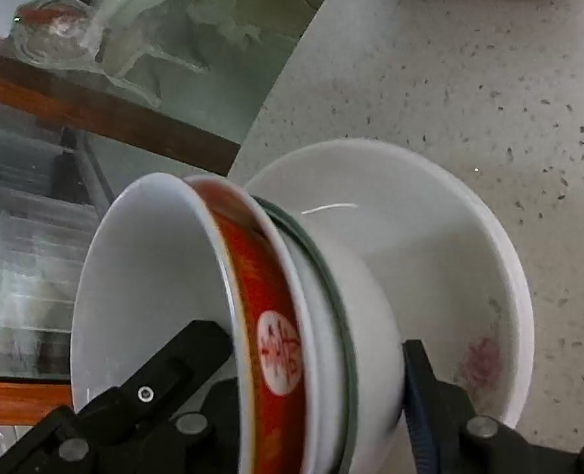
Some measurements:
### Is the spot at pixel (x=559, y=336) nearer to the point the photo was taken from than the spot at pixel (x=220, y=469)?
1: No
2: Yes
1

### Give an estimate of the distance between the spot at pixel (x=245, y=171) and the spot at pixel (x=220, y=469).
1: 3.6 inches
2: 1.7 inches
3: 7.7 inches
3

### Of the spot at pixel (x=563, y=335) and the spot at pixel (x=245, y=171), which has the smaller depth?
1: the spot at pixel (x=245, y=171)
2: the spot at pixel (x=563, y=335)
2

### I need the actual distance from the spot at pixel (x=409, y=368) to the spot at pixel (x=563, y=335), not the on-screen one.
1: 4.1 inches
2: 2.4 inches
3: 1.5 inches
2

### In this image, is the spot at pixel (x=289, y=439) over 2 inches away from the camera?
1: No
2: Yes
2

